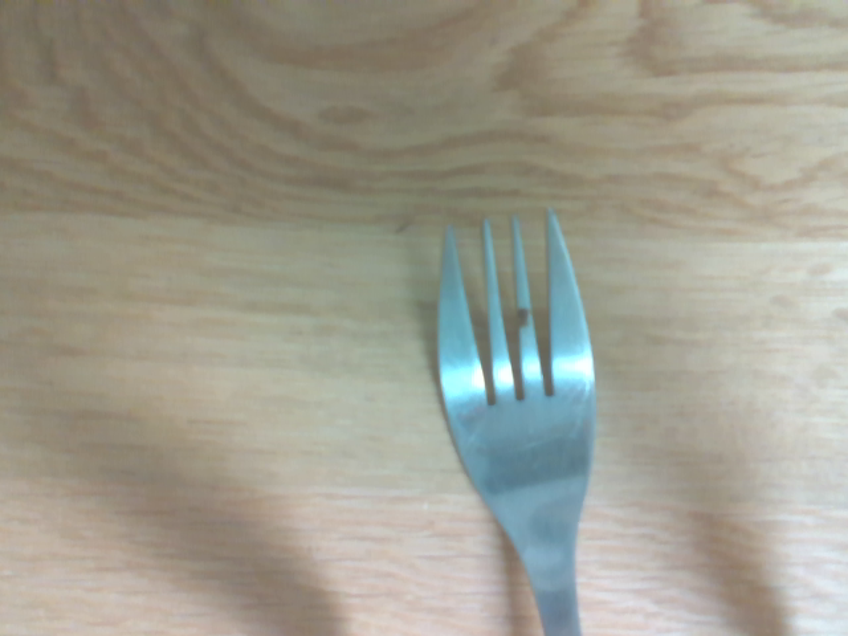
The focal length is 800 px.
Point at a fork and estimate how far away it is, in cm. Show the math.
Position in the image: (525, 449)
Edges: (455, 440), (594, 417)
Size in pixels = sqrt((594 - 455)^2 + (440 - 417)^2) = 141 px
Real size ≈ 2.8 cm
Distance = focal length * real size / size in pixels = 800 * 2.8 / 141 = 15.9 cm
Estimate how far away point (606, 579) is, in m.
0.163
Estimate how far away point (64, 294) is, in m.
0.164
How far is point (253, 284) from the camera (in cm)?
16.4
